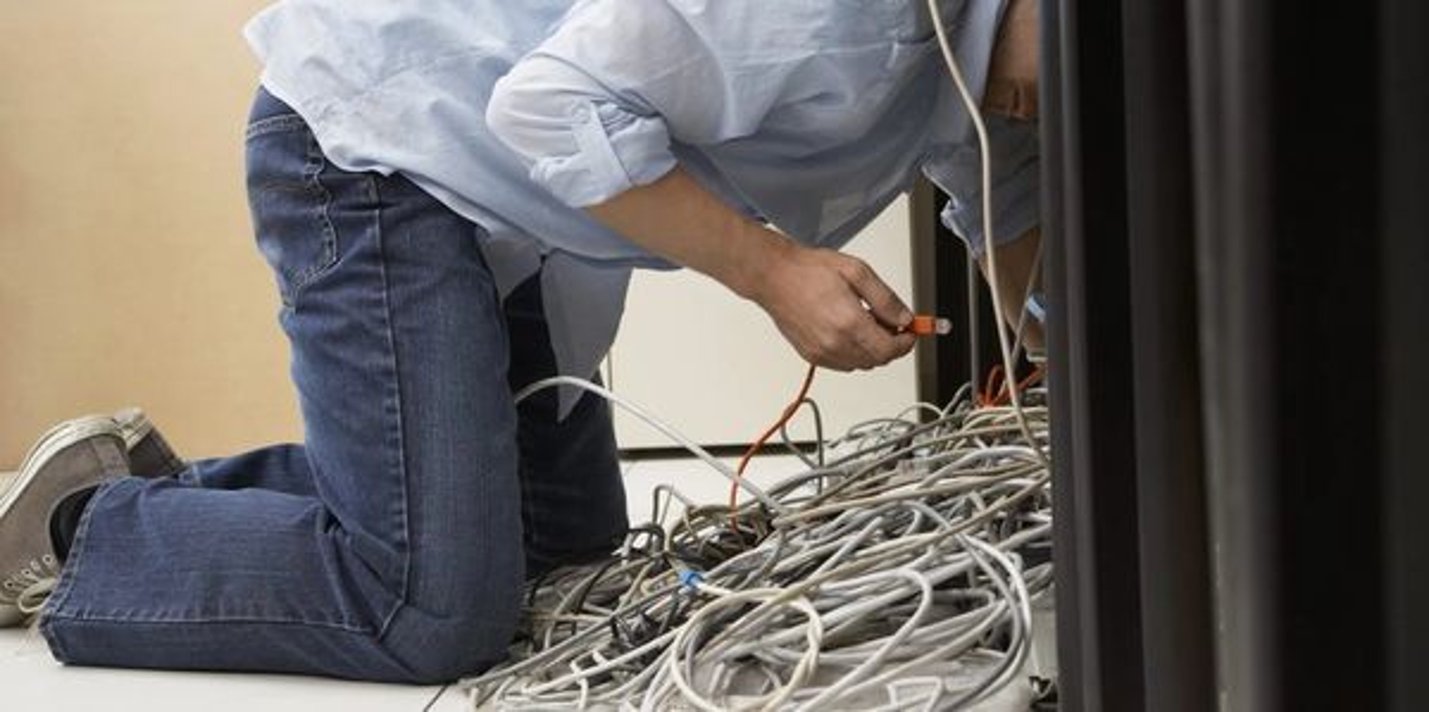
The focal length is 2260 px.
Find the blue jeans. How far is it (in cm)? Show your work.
Pixel: (365, 465)
Endpoints: (213, 665), (479, 227)
Size in pixels = sqrt((479 - 213)^2 + (665 - 227)^2) = 512 px
Real size: about 50.3 cm
Distance = focal length * real size / size in pixels = 2260 * 50.3 / 512 = 222.0 cm
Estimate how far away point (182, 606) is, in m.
2.255
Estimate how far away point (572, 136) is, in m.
1.987
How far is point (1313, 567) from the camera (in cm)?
108.1
